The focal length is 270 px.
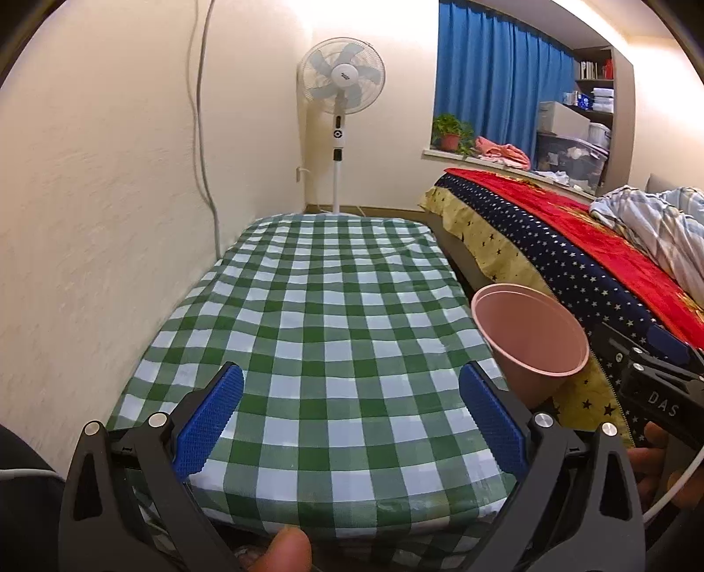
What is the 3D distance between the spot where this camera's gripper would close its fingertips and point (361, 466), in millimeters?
136

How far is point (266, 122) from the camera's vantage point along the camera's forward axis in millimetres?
712

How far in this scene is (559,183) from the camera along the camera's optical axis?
156.9 cm

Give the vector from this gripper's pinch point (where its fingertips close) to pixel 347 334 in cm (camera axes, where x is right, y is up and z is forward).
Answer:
(-0.6, -2.6, 22.0)

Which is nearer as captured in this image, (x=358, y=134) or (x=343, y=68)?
(x=343, y=68)

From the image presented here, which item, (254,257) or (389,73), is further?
(389,73)

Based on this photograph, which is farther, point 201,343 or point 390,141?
point 390,141

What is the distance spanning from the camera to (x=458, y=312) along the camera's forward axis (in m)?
0.390

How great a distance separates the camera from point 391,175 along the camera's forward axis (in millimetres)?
1620

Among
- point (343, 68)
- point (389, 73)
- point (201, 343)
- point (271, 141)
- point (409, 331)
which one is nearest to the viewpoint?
point (201, 343)

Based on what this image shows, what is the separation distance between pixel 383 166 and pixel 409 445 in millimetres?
1649

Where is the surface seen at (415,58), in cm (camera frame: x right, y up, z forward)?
(38.5, 140.2, 118.3)

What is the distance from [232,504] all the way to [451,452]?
0.651 feet

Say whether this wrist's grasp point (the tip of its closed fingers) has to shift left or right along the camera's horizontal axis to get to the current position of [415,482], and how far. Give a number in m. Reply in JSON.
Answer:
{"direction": "right", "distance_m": 0.054}

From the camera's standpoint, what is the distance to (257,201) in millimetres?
741

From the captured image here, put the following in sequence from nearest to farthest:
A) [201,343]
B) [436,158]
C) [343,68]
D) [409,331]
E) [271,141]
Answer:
1. [201,343]
2. [409,331]
3. [271,141]
4. [343,68]
5. [436,158]

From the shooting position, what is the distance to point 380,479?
185 millimetres

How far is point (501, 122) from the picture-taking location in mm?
1852

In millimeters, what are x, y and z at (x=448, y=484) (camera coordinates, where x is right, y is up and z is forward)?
(83, -170, 177)

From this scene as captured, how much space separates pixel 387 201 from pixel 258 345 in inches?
62.04

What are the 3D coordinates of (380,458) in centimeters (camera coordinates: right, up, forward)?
(2.5, -15.1, 20.4)

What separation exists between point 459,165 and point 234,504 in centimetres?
190.7

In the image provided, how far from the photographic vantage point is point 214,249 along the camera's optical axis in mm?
496

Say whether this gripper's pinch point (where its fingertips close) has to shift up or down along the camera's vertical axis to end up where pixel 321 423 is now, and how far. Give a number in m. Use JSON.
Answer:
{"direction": "down", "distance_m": 0.095}

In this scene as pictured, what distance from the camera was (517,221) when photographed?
601 millimetres

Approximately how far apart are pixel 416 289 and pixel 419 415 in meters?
0.243

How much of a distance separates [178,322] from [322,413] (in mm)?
239
